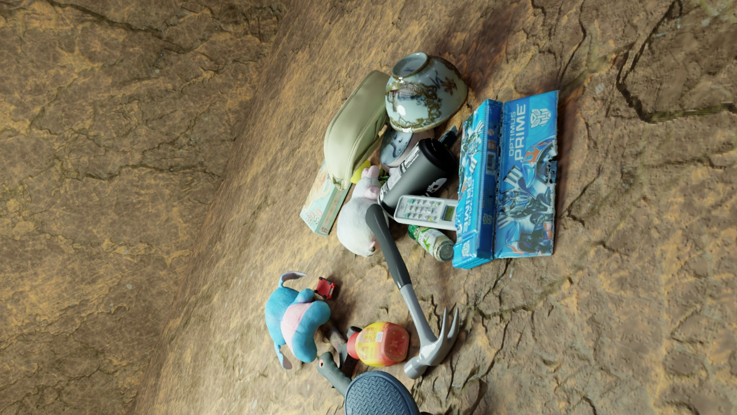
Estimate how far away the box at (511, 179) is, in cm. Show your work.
Opposite edges: (510, 100), (503, 257)
True size ≈ 22.4 cm
Size in pixels = √((510 − 503)² + (257 − 100)²) = 157 px
Focal length ≈ 530 px
Distance from the camera = focal length × true size ÷ size in pixels = 530 × 22.4 ÷ 157 = 75.6 cm
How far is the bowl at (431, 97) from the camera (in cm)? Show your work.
Opposite edges: (385, 92), (468, 92)
True size ≈ 15.2 cm
Size in pixels = 468 − 385 = 83 px
Distance from the camera = focal length × true size ÷ size in pixels = 530 × 15.2 ÷ 83 = 97.1 cm
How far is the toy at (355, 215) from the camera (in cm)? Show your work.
Opposite edges: (371, 165), (365, 256)
True size ≈ 17.9 cm
Size in pixels = √((371 − 365)² + (256 − 165)²) = 91 px
Distance from the camera = focal length × true size ÷ size in pixels = 530 × 17.9 ÷ 91 = 104.3 cm
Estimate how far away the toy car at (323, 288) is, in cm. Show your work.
Opposite edges: (329, 280), (322, 298)
True size ≈ 4.2 cm
Size in pixels = √((329 − 322)² + (298 − 280)²) = 19 px
Distance from the camera = focal length × true size ÷ size in pixels = 530 × 4.2 ÷ 19 = 117.2 cm
